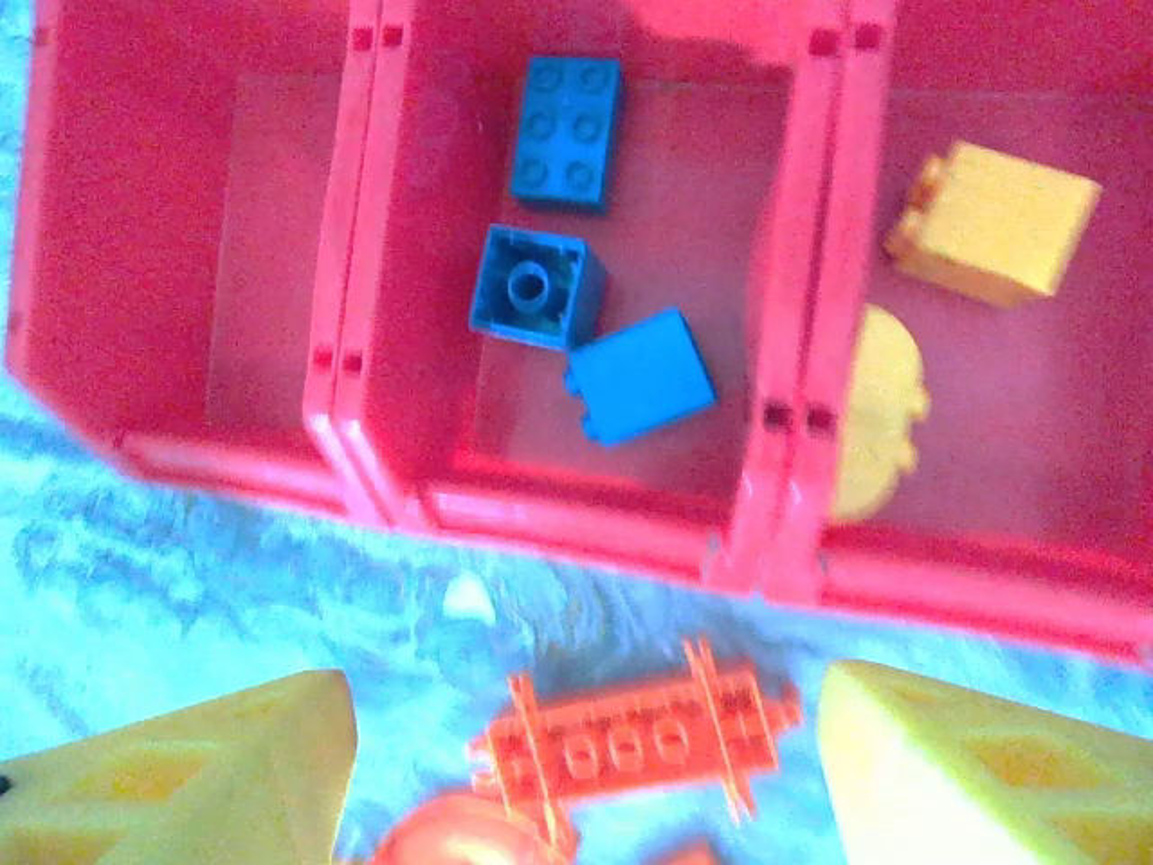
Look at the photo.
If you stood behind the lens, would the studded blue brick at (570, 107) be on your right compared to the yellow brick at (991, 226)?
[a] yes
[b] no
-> b
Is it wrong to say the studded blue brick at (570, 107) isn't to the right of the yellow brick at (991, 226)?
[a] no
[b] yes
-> a
